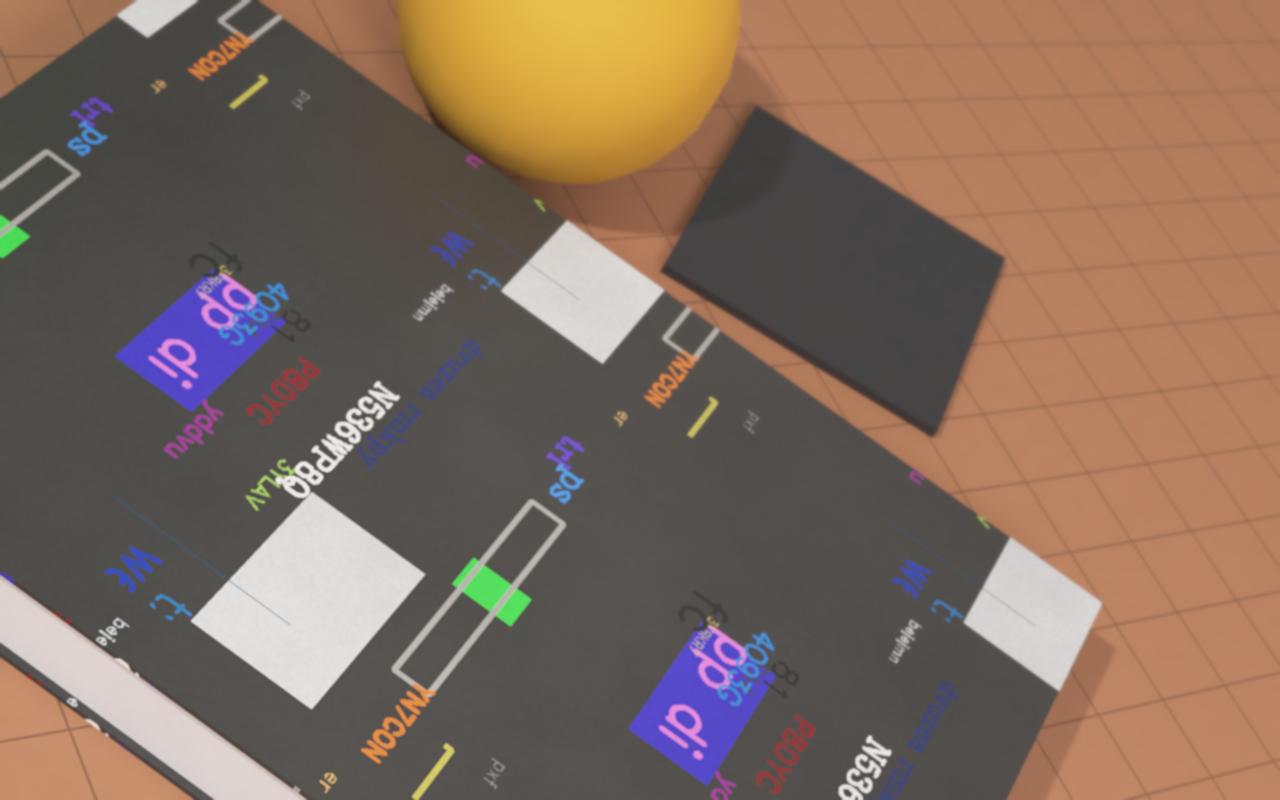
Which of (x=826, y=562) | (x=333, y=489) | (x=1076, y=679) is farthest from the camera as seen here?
(x=1076, y=679)

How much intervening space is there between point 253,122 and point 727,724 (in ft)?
0.449

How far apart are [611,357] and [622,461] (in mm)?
24

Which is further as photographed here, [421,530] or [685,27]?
[685,27]

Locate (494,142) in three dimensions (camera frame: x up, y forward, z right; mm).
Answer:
(48, 469, -27)

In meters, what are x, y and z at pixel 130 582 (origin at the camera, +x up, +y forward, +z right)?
(-0.027, 0.371, -0.074)

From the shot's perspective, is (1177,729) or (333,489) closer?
(333,489)

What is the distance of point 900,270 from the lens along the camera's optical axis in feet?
1.714

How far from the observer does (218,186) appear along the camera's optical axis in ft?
1.417

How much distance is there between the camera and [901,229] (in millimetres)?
532

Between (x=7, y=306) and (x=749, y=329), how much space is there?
155 millimetres

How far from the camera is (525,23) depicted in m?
0.452

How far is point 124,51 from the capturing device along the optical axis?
0.444 metres

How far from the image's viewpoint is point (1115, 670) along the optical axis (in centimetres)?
47.5

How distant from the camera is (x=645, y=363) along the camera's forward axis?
44.9 cm

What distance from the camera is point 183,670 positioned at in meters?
0.365

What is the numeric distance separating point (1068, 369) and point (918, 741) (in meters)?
0.135
